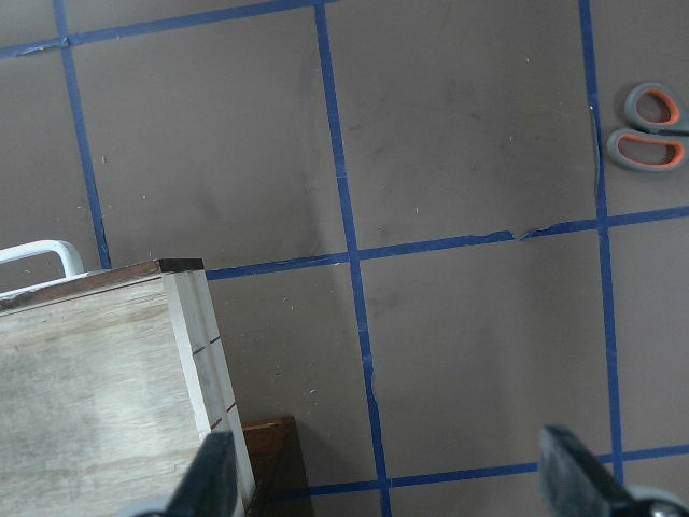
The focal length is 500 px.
[request] Measure pixel [292, 203] to pixel [544, 109], straight line.
A. 9.9 inches B. 18.5 inches
[reply] A
[request] What depth does the camera see pixel [544, 109] at?
A. 10.3 inches B. 18.2 inches
[reply] B
[request] Report the depth value at pixel [130, 329].
A. 36.3 inches B. 15.1 inches C. 23.4 inches D. 9.7 inches
[reply] B
[request] Tell me how far it is between pixel [657, 362] and pixel [616, 221].
A. 5.8 inches B. 3.1 inches
[reply] A
[request] How much is the distance from pixel [130, 329] to pixel [646, 411]?
A. 19.3 inches B. 9.4 inches C. 13.4 inches D. 6.5 inches
[reply] A
[request] Checking: how far is pixel [616, 221] from my camera right now?
A. 9.1 inches B. 38.3 inches C. 18.7 inches D. 4.4 inches
[reply] C
[request] So is pixel [292, 203] further from the camera than 40 inches, would you say?
A. No B. Yes
[reply] A
